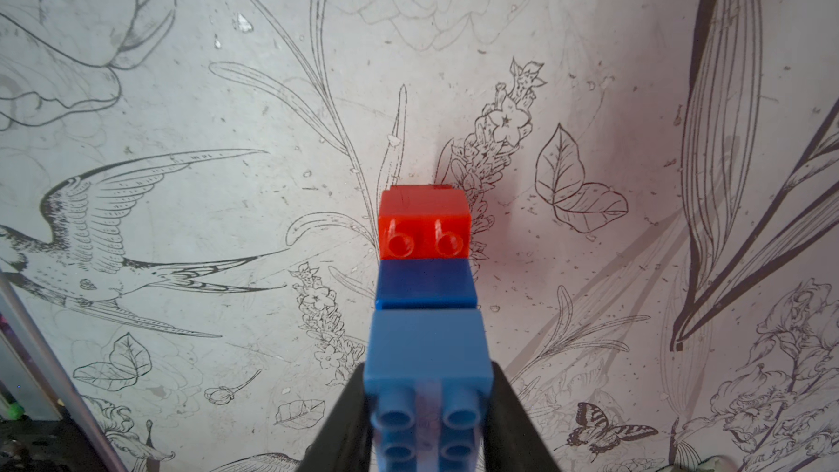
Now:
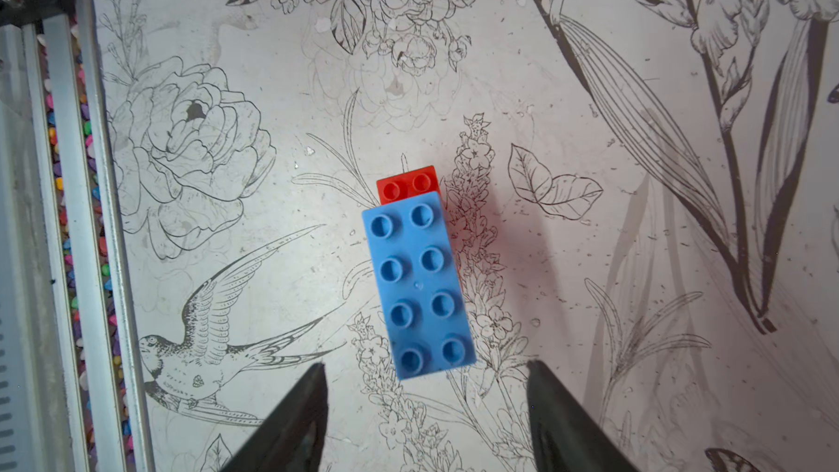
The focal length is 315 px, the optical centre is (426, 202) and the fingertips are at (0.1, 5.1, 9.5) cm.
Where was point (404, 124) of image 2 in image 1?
[418, 36]
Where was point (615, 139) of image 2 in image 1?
[677, 160]
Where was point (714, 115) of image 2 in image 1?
[791, 168]
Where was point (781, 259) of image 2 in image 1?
[727, 308]
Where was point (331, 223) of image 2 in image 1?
[276, 154]
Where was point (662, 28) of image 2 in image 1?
out of view
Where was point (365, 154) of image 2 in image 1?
[342, 65]
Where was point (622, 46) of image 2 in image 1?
[775, 33]
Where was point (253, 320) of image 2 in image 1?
[159, 240]
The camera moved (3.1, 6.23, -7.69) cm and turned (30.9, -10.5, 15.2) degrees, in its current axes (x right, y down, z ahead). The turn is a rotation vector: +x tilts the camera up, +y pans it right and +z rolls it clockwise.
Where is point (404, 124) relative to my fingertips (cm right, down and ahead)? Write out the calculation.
Match in image 1: (418, 36)
Lens distortion: small
Without the rotation = (418, 36) rotated by (-30.9, 10.5, -15.2) degrees = (457, 217)
Parallax in y = 217 − 124 = 93 px
Pixels from centre = 217 − 202 = 15 px
Depth = (focal length × move down − pixels from centre × move ahead) ÷ parallax = (315 × 6.23 − 15 × (-7.69)) ÷ 93 = (1962.45 − (-115.35)) ÷ 93 = 2077.8 ÷ 93 = 22.3 cm
Right of the camera ≈ -1.5 cm
Down from the camera ≈ -5.2 cm
From the fingertips = (right, down, depth) − fingertips = (-1.5, -5.2, 22.3) − (0.1, 5.1, 9.5) = (-1.6, -10.3, 12.8) cm
Would closing now pinch that exact spot? no
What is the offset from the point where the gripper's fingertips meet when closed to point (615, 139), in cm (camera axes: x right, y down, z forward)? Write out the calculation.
Match in image 1: (677, 160)
Lens distortion: small
Without the rotation = (677, 160) rotated by (-30.9, 10.5, -15.2) degrees = (794, 253)
Parallax in x = 794 − 615 = 179 px
Pixels from centre = 794 − 426 = 368 px
Depth = (focal length × move right − pixels from centre × move ahead) ÷ parallax = (315 × 3.1 − 368 × (-7.69)) ÷ 179 = (976.5 − (-2829.92)) ÷ 179 = 3806.42 ÷ 179 = 21.3 cm
Right of the camera ≈ 12.8 cm
Down from the camera ≈ -4.0 cm
From the fingertips = (right, down, depth) − fingertips = (12.8, -4.0, 21.3) − (0.1, 5.1, 9.5) = (12.7, -9.1, 11.8) cm
Would closing now pinch that exact spot? no
